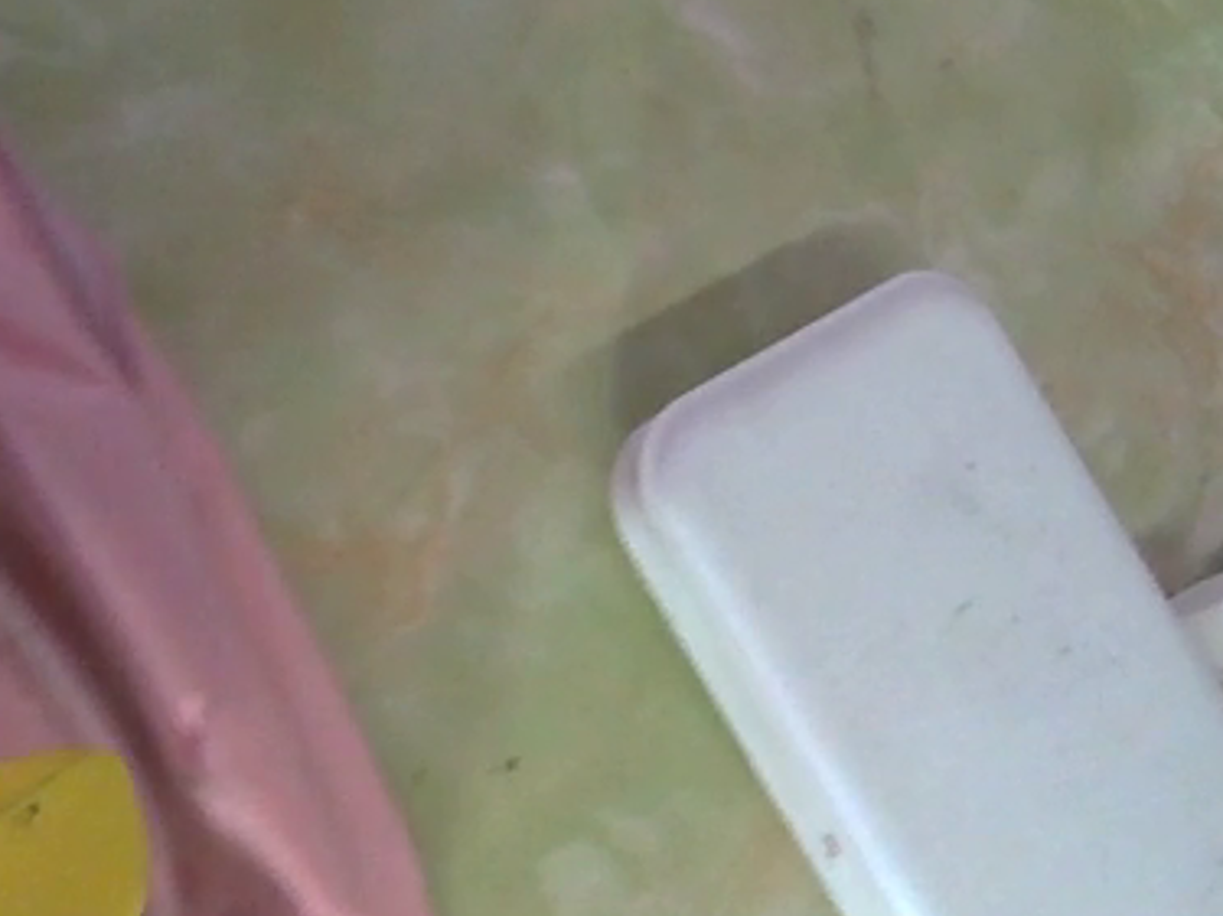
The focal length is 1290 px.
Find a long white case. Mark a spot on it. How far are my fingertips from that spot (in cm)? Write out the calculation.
Where the fingertips would meet: at (774, 738), depth ≈ 9.5 cm
Long white case: at (1022, 699), depth ≈ 24.7 cm
Ahead = object depth - fingertip depth = 24.7 - 9.5 = 15.2 cm
Right of the fingertips ≈ 5.0 cm
Down from the fingertips ≈ 4.0 cm
Straight-line distance = √(ahead² + right² + down²) = √(15.2² + 5.0² + 4.0²) = 16.5 cm
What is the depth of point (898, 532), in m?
0.248
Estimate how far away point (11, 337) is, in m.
0.182
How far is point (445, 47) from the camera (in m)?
0.275
